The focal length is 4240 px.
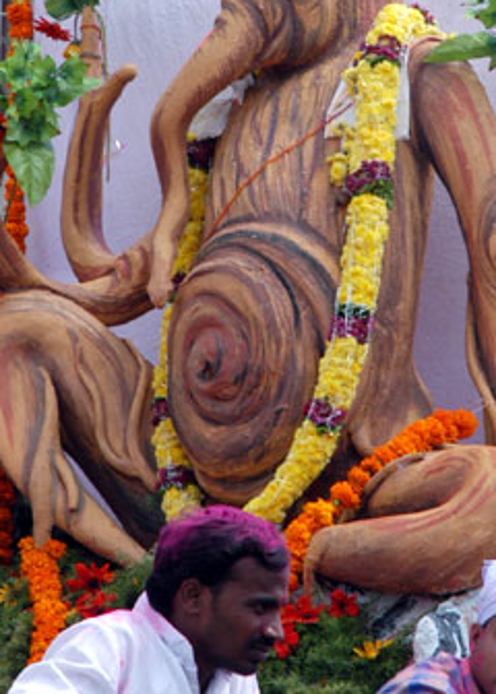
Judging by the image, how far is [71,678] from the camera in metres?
6.53

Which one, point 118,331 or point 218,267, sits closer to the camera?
point 218,267

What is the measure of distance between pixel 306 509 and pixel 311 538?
0.33 ft

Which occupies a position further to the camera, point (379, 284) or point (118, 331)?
point (118, 331)

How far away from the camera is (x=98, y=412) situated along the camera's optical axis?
36.0 ft

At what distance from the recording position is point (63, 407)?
35.9ft

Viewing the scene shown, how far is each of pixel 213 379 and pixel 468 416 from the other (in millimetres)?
660

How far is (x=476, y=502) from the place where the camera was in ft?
31.3

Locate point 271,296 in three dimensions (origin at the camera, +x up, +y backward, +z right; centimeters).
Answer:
(12, -1032, 6)

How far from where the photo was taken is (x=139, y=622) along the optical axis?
678cm

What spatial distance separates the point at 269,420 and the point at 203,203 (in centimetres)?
98

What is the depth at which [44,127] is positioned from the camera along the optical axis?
10739 millimetres

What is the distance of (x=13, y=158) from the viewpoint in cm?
1066

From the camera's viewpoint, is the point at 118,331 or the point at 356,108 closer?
the point at 356,108

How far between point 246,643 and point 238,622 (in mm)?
41

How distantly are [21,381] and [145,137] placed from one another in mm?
2191

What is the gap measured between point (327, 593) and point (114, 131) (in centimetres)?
318

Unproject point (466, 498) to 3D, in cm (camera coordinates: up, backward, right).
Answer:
(-34, -957, 49)

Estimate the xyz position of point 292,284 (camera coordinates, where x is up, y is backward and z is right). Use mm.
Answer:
(154, -10332, 108)

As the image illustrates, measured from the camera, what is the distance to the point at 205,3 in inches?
493

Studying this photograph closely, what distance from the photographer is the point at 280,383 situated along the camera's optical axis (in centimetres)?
1024
